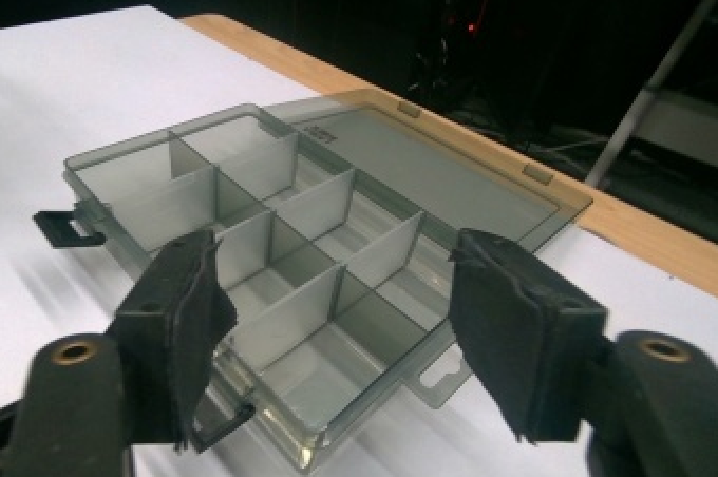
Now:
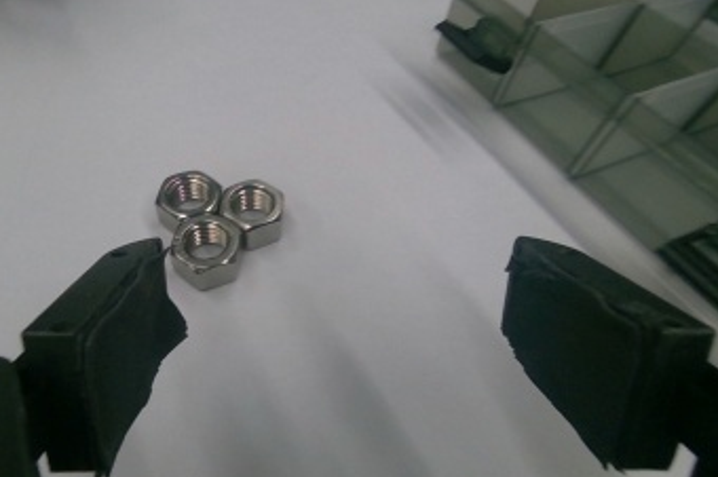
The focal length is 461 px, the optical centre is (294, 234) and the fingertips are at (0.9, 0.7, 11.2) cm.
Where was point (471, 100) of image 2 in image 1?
[104, 262]
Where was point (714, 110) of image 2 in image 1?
[278, 243]
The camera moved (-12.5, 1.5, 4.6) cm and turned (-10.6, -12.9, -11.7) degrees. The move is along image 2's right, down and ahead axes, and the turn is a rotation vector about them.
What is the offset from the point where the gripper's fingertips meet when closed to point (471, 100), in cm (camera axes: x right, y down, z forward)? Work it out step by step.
Match in image 1: (104, 262)
Lens distortion: small
Without the rotation = (104, 262) rotated by (10.6, 12.9, 11.7) degrees = (222, 151)
Disparity in x = 222 − 471 = -249 px
Pixels from centre = 222 − 294 = -72 px
Depth = (focal length × move right − pixels from centre × move ahead) / disparity = (461 × (-12.5) − (-72) × 4.6) / (-249) = (-5762.5 − (-331.2)) / (-249) = -5431.3 / (-249) = 21.8 cm
Right of the camera = (x − centre x) × depth / focal length = (471 − 294) × 21.8 / 461 = 8.4 cm
Down from the camera = (y − centre y) × depth / focal length = (100 − 234) × 21.8 / 461 = -6.3 cm
From the fingertips = (right, down, depth) − fingertips = (8.4, -6.3, 21.8) − (0.9, 0.7, 11.2) = (7.5, -7.0, 10.6) cm
Is that point where the fingertips would close? no
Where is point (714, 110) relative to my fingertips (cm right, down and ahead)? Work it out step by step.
Match in image 1: (278, 243)
Lens distortion: small
Without the rotation = (278, 243) rotated by (10.6, 12.9, 11.7) degrees = (390, 164)
Disparity in x = 390 − 714 = -324 px
Pixels from centre = 390 − 294 = 96 px
Depth = (focal length × move right − pixels from centre × move ahead) / disparity = (461 × (-12.5) − 96 × 4.6) / (-324) = (-5762.5 − 441.6) / (-324) = -6204.1 / (-324) = 19.1 cm
Right of the camera ≈ 17.6 cm
Down from the camera ≈ -5.2 cm
From the fingertips = (right, down, depth) − fingertips = (17.6, -5.2, 19.1) − (0.9, 0.7, 11.2) = (16.7, -5.9, 7.9) cm
Is that point where the fingertips would close? no
